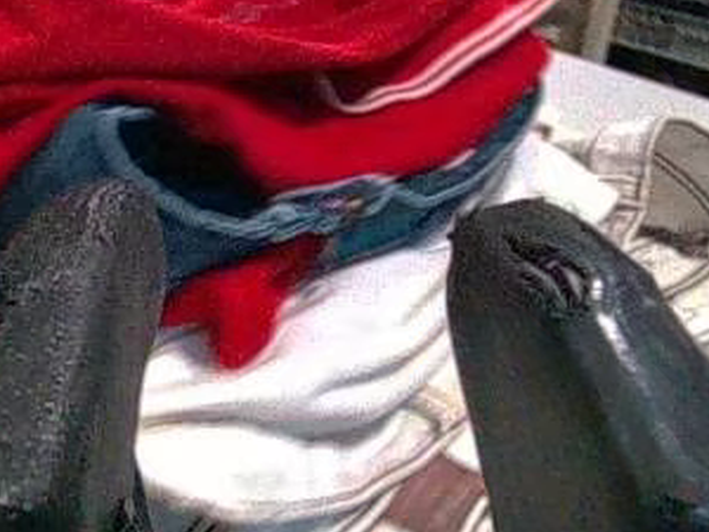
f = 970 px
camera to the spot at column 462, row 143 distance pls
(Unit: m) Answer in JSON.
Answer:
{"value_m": 0.352}
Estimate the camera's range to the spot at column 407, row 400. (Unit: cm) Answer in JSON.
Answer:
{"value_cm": 29.5}
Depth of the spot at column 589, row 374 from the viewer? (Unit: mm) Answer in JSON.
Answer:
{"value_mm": 73}
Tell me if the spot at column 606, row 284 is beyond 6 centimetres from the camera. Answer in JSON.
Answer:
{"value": true}
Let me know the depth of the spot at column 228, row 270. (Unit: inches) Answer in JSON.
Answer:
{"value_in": 10.1}
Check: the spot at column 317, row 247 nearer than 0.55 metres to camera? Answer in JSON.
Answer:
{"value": true}
